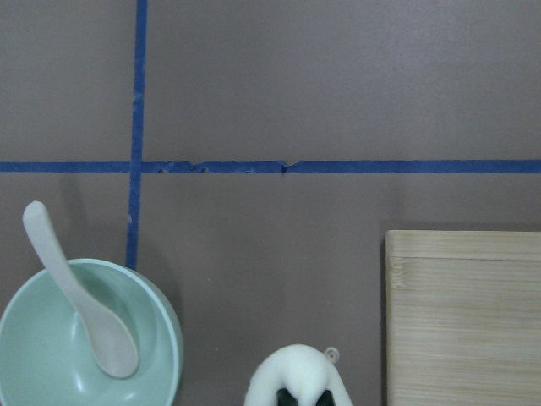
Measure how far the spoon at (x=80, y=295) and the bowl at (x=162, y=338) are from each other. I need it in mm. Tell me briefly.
Approximately 69 millimetres.
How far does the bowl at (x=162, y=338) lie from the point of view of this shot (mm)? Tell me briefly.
About 303 millimetres from the camera.
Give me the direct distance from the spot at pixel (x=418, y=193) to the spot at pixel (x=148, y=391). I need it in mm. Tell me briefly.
The distance is about 255 millimetres.
